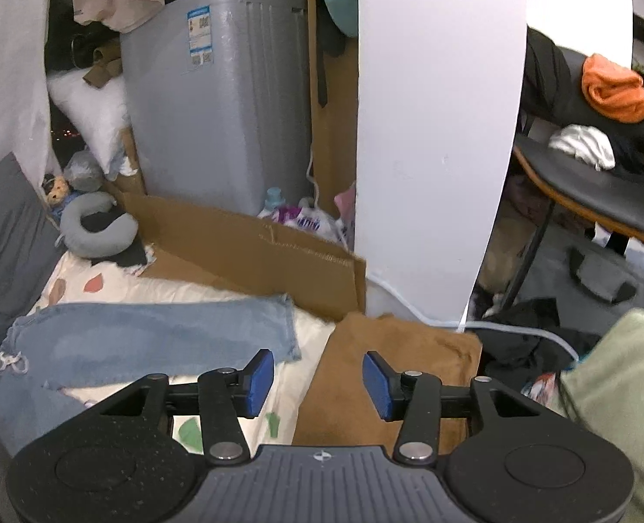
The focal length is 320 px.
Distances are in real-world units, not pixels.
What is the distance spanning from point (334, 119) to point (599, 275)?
2.436ft

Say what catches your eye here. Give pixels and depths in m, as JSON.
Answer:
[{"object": "cardboard", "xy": [249, 247], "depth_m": 0.750}]

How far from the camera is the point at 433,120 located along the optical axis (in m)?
0.42

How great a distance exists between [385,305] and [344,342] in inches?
5.78

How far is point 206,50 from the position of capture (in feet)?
1.80

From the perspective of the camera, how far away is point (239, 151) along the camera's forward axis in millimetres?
692

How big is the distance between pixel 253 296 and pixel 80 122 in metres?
0.79

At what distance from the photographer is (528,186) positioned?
719 millimetres

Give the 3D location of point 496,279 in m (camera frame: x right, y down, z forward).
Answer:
(0.443, 0.040, 0.737)

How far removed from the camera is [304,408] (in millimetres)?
461

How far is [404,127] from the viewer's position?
17.59 inches

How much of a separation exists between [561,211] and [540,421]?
2.373 feet

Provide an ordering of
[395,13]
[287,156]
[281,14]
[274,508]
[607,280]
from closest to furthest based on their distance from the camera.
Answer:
1. [274,508]
2. [395,13]
3. [607,280]
4. [281,14]
5. [287,156]

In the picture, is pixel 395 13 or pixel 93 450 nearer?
pixel 93 450

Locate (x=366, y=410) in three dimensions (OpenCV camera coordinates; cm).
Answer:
(6.7, 22.4, 44.7)

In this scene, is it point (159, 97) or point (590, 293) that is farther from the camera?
point (159, 97)

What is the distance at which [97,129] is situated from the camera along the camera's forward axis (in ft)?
2.44

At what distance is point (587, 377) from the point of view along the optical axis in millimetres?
241
